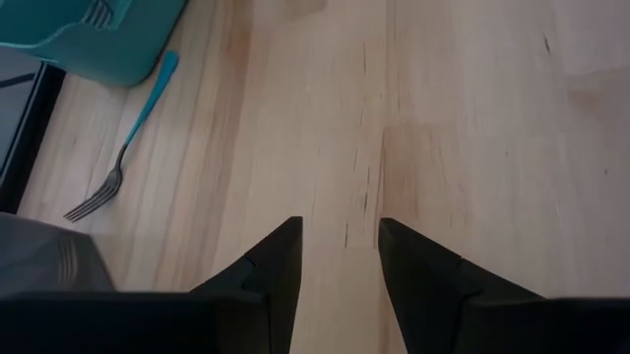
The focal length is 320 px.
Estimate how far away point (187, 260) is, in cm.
22.4
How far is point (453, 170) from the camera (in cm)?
17.2
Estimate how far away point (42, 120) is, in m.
0.359
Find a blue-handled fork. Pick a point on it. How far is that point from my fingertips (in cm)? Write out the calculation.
Where the fingertips would meet: pixel (346, 236), depth ≈ 11.0 cm
Blue-handled fork: pixel (129, 138), depth ≈ 28.5 cm
Ahead = object depth - fingertip depth = 28.5 - 11.0 = 17.5 cm
Right of the fingertips ≈ -17.9 cm
Down from the fingertips ≈ -5.7 cm
Total distance = sqrt(ahead^2 + right^2 + down^2) = sqrt(17.5^2 + (-17.9)^2 + (-5.7)^2) = 25.7 cm
